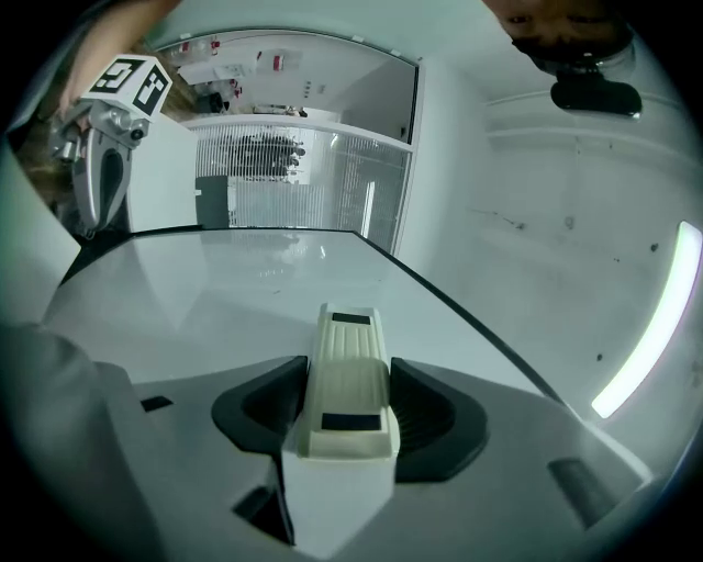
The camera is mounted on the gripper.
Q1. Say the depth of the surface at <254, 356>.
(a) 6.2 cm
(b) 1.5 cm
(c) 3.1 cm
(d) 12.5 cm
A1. (d)

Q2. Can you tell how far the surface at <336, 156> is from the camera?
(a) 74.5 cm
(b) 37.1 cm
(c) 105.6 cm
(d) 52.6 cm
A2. (c)

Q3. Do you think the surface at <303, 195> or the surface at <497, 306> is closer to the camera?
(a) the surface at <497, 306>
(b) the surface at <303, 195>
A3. (b)

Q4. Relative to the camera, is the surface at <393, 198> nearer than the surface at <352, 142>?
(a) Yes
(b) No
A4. (b)

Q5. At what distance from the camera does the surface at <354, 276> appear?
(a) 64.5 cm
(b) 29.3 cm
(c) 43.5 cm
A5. (b)

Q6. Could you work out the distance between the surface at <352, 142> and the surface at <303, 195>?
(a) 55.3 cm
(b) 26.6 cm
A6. (a)

